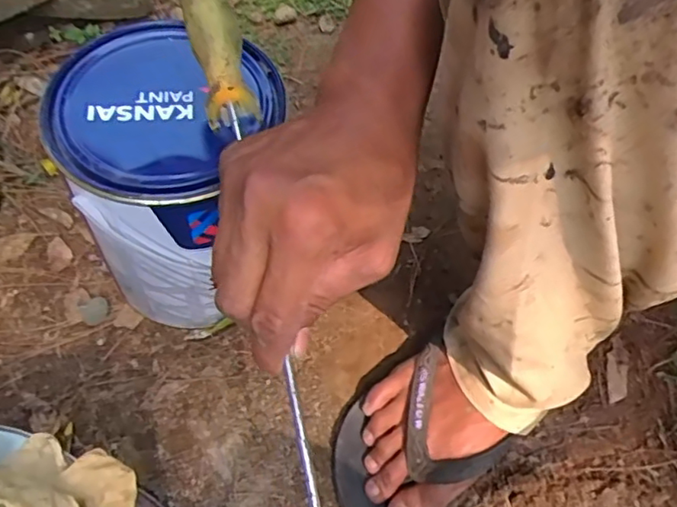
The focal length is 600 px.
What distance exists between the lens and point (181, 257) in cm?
43.0

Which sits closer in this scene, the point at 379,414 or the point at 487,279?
the point at 487,279

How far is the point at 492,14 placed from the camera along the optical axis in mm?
191

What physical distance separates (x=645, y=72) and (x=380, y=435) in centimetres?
36.0

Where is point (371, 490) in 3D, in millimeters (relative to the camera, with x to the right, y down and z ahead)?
(25, 182, 459)

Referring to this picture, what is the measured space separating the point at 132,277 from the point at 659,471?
0.458m

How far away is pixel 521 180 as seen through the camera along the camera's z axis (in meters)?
0.244

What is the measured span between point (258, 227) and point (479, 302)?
14.2 centimetres

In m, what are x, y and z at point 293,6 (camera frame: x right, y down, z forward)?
(-0.056, -0.307, 0.742)

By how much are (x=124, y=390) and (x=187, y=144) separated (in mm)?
231

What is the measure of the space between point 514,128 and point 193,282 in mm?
307

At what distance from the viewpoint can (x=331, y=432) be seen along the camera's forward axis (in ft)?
1.660

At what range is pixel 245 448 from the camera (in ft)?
1.609

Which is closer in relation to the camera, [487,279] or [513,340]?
[487,279]

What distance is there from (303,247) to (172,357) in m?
0.314

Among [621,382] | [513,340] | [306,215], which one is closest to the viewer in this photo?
[306,215]

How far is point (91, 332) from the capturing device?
1.728 ft

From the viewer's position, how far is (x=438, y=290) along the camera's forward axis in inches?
22.58

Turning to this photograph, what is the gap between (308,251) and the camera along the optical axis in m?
0.252

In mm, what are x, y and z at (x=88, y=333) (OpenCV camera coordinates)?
(-219, 70, 526)

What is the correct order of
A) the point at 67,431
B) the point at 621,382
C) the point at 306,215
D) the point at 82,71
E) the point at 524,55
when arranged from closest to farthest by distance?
the point at 524,55 → the point at 306,215 → the point at 82,71 → the point at 67,431 → the point at 621,382

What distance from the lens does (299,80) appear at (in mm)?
695
